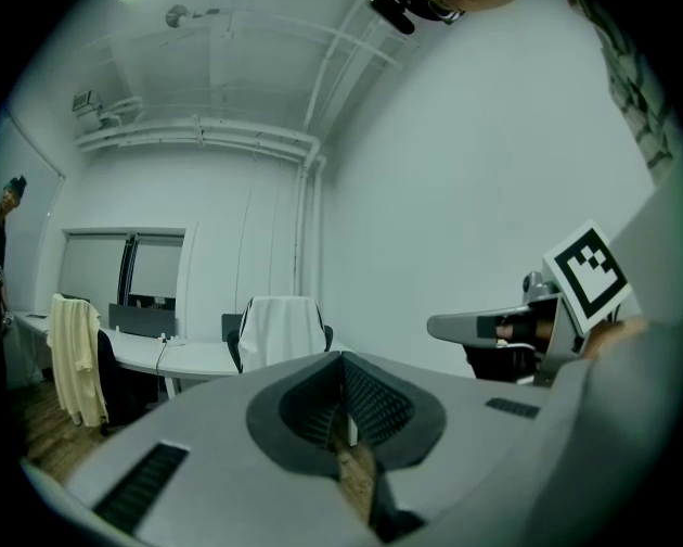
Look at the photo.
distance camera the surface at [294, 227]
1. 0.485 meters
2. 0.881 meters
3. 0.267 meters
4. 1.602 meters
4. 1.602 meters
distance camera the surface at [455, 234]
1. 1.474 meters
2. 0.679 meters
2. 0.679 meters
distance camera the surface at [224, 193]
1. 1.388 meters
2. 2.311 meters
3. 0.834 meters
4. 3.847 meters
1. 1.388 meters
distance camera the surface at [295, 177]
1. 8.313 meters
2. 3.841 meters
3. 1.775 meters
3. 1.775 meters
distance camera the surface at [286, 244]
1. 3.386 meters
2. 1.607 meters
2. 1.607 meters
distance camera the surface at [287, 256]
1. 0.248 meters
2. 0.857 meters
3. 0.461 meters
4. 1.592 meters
4. 1.592 meters
